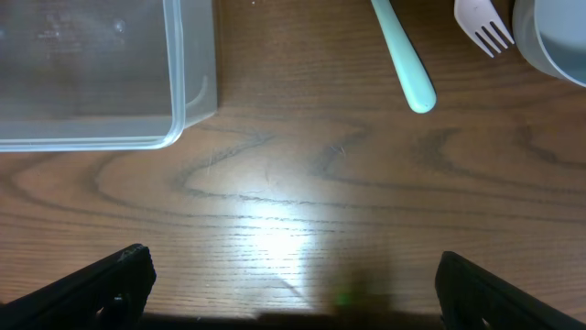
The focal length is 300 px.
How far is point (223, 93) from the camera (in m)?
0.264
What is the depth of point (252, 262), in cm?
30.2
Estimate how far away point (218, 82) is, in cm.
26.2
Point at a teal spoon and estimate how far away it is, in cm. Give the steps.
Pixel: (414, 78)
Endpoints: (392, 59), (413, 50)
Size in the image = sqrt((413 - 392)^2 + (59 - 50)^2) = 23 px
Actual size ≈ 1.8 cm
Depth = focal length * actual size / size in the image = 300 * 1.8 / 23 = 23.5 cm
